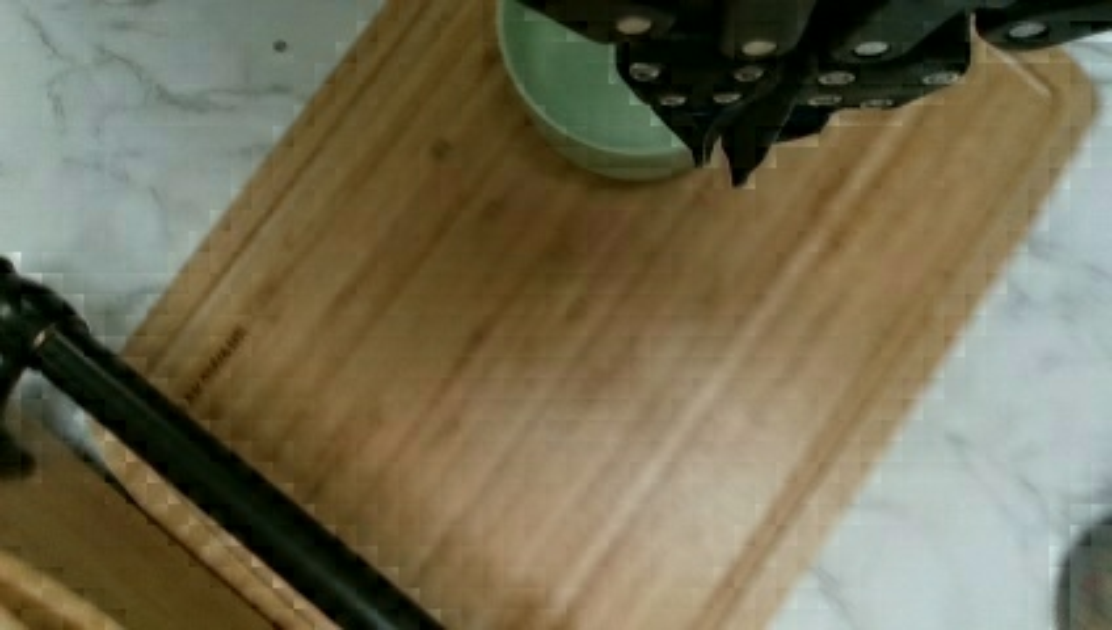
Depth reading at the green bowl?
Close to 37.4 cm.
